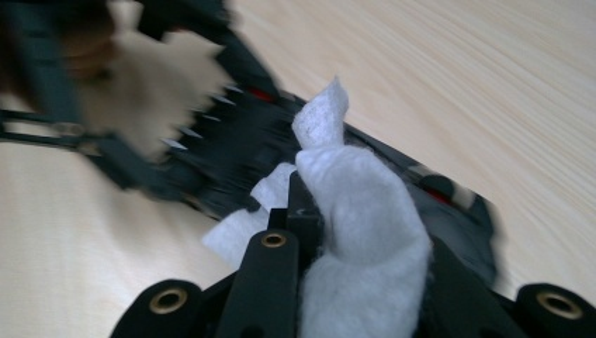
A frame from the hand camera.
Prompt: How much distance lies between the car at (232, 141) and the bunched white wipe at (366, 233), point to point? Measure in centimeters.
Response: Approximately 7.2 cm.

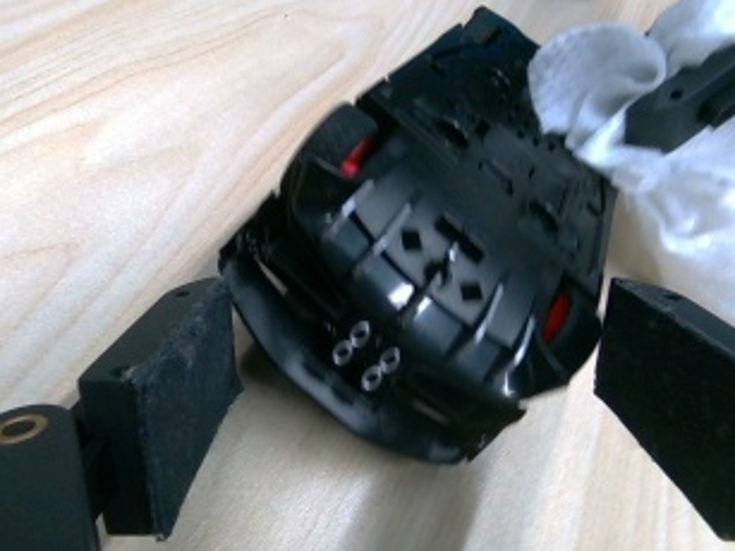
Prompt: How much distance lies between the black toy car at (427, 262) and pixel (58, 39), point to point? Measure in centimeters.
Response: Approximately 12.7 cm.

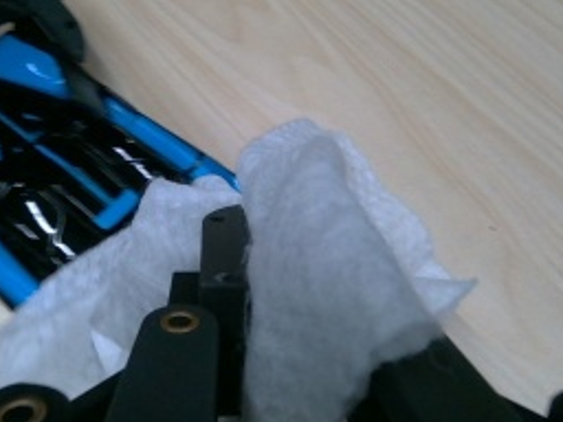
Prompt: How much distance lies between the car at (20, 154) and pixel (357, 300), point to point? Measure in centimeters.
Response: Approximately 9.5 cm.

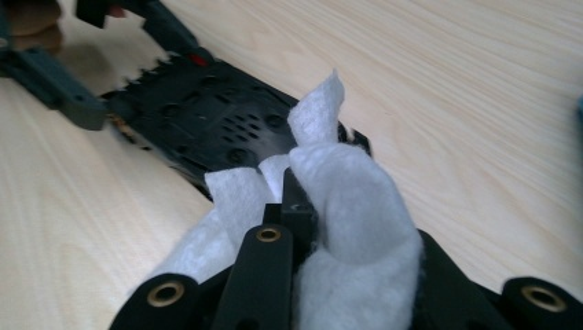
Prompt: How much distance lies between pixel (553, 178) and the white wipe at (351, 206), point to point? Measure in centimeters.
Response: Approximately 14.8 cm.

